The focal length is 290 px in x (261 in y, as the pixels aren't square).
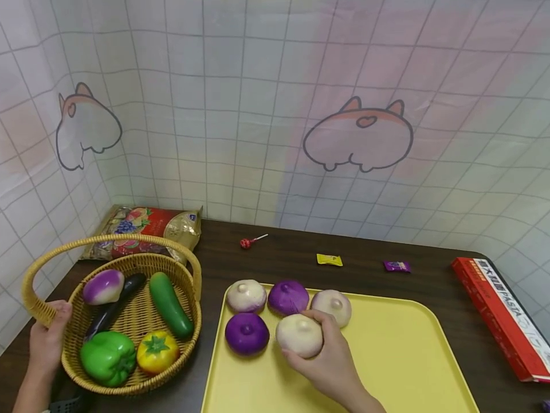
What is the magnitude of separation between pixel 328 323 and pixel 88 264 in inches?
21.71

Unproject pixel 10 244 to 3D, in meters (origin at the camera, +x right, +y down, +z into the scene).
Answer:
(-0.429, 0.068, 0.415)

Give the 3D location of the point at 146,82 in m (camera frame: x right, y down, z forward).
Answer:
(-0.257, -0.275, 0.543)

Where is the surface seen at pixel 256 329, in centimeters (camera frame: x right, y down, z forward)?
(-3.3, 23.8, 49.9)

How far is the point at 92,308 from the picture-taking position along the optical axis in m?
0.517

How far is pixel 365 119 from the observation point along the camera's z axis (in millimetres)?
572

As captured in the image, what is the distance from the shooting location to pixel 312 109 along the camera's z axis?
0.565 m

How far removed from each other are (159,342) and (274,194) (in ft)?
1.438

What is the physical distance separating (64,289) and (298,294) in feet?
1.646

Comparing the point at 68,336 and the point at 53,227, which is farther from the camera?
the point at 53,227

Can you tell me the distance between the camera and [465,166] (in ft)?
2.089

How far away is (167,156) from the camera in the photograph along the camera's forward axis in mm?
666

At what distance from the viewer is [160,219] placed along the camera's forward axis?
716 millimetres

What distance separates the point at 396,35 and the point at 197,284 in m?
0.555

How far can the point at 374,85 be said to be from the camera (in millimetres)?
530

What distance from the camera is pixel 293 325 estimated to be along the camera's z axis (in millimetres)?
466

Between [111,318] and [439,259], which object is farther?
[439,259]

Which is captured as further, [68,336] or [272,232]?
[272,232]

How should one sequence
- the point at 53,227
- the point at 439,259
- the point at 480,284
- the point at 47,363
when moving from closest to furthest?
1. the point at 47,363
2. the point at 53,227
3. the point at 480,284
4. the point at 439,259

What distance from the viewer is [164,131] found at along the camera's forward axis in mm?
616

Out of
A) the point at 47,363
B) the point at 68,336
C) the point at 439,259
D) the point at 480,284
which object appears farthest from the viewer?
the point at 439,259

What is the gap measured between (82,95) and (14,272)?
1.288 feet

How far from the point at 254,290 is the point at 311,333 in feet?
0.478
